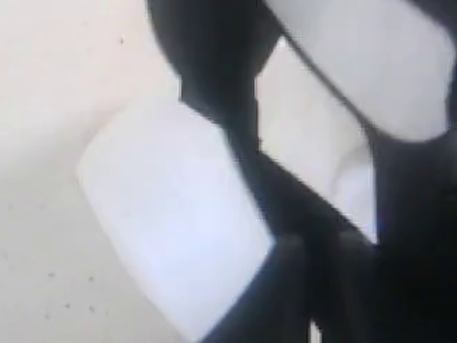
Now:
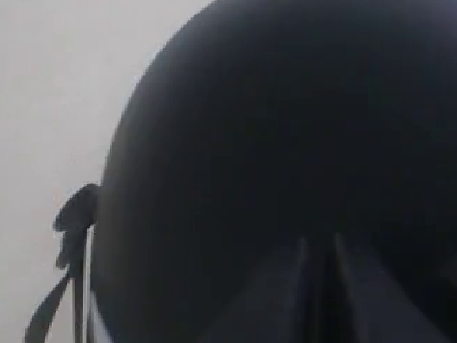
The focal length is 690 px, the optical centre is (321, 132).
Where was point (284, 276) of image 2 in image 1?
on the gripper
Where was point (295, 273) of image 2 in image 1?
on the gripper
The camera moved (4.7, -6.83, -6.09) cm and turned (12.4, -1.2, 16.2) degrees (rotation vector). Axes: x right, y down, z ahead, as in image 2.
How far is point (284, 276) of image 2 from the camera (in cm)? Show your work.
Same point in image 1: it moves with the camera, so can't triangulate
Depth ≈ 9.7 cm
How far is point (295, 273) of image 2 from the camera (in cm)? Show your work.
Same point in image 1: it moves with the camera, so can't triangulate
Depth ≈ 9.9 cm
